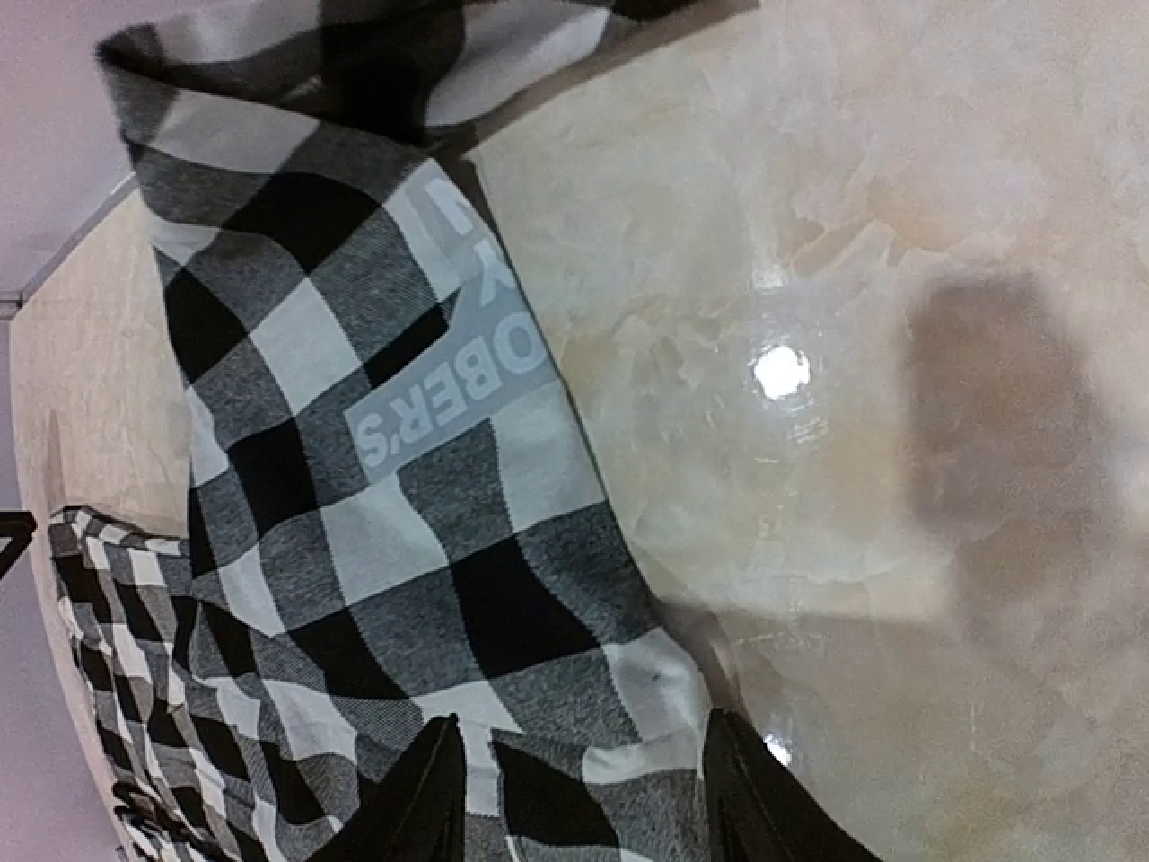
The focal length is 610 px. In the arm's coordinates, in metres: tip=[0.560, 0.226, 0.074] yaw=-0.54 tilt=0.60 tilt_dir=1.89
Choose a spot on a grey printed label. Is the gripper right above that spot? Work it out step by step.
Grey printed label: pixel (440, 342)
Going straight down, the gripper lands at: (693, 627)
Error right in the image ≈ -0.072 m
Error up in the image ≈ 0.073 m
Image right, in the arm's axes = (cos(yaw), sin(yaw)) = (cos(-0.54), sin(-0.54)) = (0.858, -0.514)
Image up, in the arm's axes = (-sin(yaw), cos(yaw)) = (0.514, 0.858)
Move = error right × image right + error up × image up = -0.072 × (0.858, -0.514) + 0.073 × (0.514, 0.858) = (-0.024, 0.100) m
Goal = tip + move = (0.560, 0.226) + (-0.024, 0.100) = (0.536, 0.326) m
Distance to move = √((-0.024)² + 0.100²) = 0.103 m
Lined up (within 0.02 m)? 0.103 ≥ 0.02, so no
